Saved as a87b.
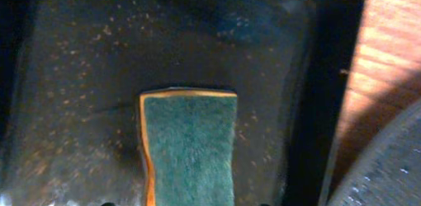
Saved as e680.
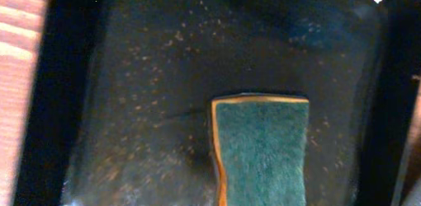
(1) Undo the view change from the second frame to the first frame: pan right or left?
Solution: Left
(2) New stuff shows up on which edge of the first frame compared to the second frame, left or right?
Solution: Right
